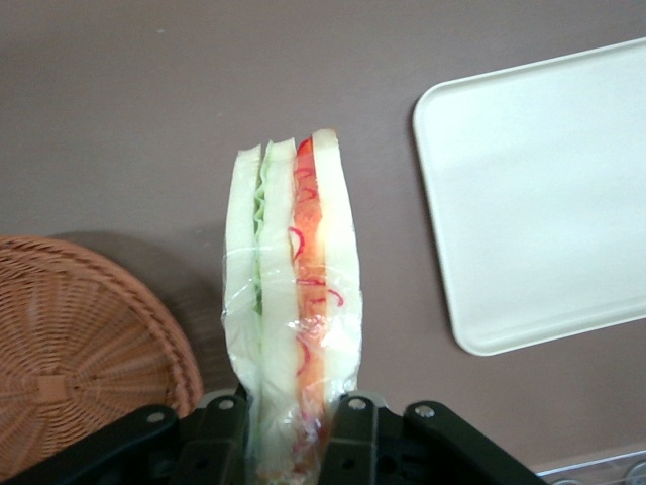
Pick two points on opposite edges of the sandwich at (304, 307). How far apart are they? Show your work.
Real size ≈ 4.6 cm
Edge pixels: (223, 307), (361, 307)
Size in the image = 361 - 223 = 138 px
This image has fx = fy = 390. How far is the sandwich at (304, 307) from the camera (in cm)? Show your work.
Distance from the camera = focal length * real size / size in the image = 390 * 4.6 / 138 = 13.0 cm
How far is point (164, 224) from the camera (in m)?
0.368
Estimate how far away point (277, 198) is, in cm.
14.7
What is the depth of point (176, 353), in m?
0.321
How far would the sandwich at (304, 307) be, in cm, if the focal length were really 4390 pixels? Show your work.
Distance from the camera = focal length * real size / size in the image = 4390 * 4.6 / 138 = 146.3 cm
